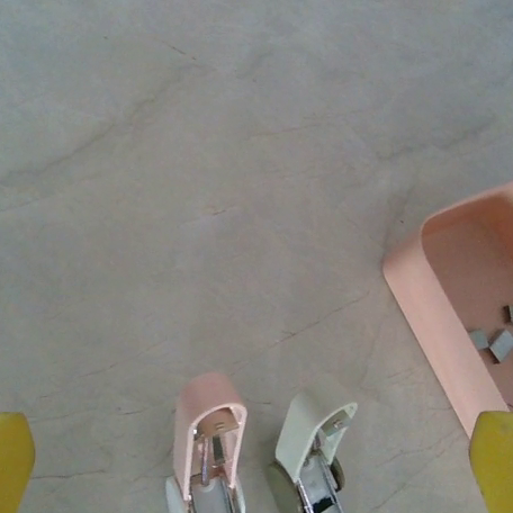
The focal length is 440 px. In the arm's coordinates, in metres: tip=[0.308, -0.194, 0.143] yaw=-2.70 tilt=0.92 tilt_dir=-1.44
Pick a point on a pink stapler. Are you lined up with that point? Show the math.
Pink stapler: pixel (205, 498)
Spot straight below the gripper: (147, 449)
Gap right in the image: about 0.022 m
Gap up in the image: about -0.019 m
Image right, in the arm's axes = (cos(yaw), sin(yaw)) = (cos(-2.70), sin(-2.70)) = (-0.904, -0.427)
Image up, in the arm's axes = (-sin(yaw), cos(yaw)) = (0.427, -0.904)
Move = gap right * image right + gap up * image up = 0.022 * (-0.904, -0.427) + (-0.019) * (0.427, -0.904) = (-0.028, 0.008) m
Target = tip + move = (0.308, -0.194) + (-0.028, 0.008) = (0.280, -0.186) m
Distance to move = sqrt((-0.028)^2 + 0.008^2) = 0.029 m
Lined up (within 0.02 m)? 0.029 >= 0.02, so no
